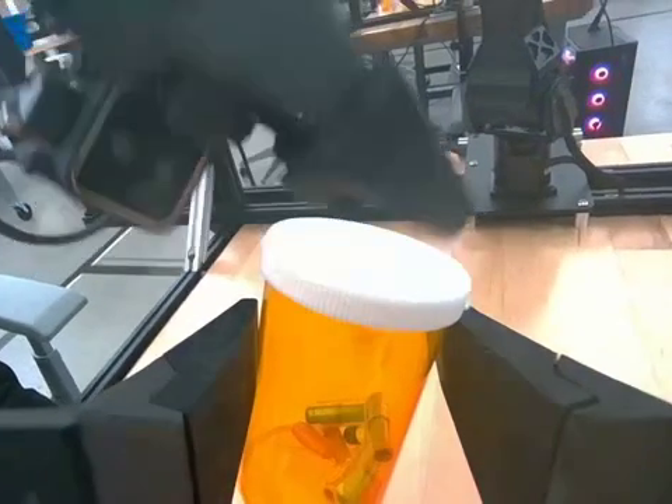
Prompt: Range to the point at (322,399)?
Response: The depth is 8.9 centimetres.

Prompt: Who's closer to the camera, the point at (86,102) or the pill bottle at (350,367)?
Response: That's the pill bottle at (350,367).

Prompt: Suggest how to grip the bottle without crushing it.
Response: Hold its sides gently but firmly.

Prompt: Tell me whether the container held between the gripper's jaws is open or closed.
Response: It is closed with a white lid.

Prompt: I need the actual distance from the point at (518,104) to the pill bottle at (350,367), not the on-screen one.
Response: Roughly 42.3 centimetres.

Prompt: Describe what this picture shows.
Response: A robot gripper holds an orange translucent pill bottle with a white cap and some small pieces inside, above a light wooden surface in a workshop-like room with other robot equipment behind it.

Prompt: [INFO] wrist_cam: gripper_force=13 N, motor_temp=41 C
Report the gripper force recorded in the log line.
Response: The gripper force is 13 N.

